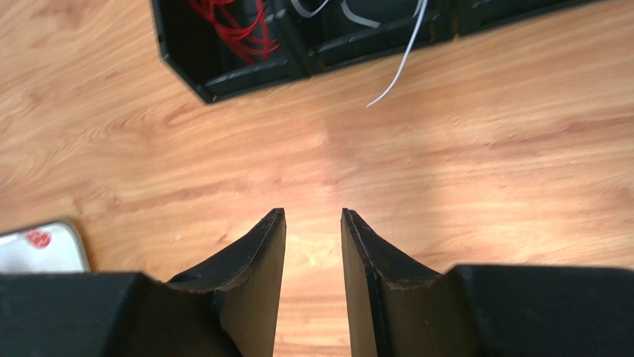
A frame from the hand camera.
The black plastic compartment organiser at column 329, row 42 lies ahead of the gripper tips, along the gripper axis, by 6.5 inches.
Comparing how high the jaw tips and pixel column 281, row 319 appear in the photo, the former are higher.
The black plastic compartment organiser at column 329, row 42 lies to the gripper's right.
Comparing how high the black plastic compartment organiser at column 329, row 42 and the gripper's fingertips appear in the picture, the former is higher.
